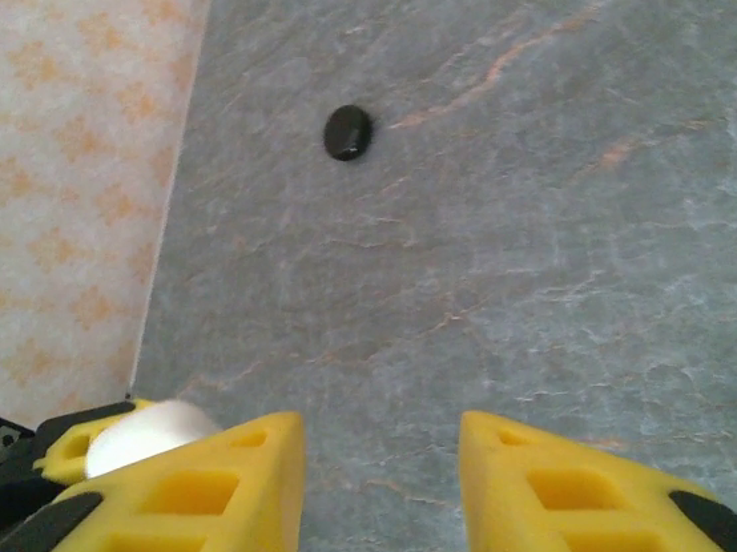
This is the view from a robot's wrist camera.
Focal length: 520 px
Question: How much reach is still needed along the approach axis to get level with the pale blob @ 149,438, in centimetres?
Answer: 6.6 cm

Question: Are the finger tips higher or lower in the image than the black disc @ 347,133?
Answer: lower

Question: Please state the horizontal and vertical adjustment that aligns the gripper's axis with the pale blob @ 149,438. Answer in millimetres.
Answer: 83 mm to the left; 71 mm down

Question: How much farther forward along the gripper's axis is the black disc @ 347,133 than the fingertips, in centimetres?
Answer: 37.0 cm

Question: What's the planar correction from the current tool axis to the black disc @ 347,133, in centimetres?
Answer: 2.8 cm to the left; 4.0 cm down

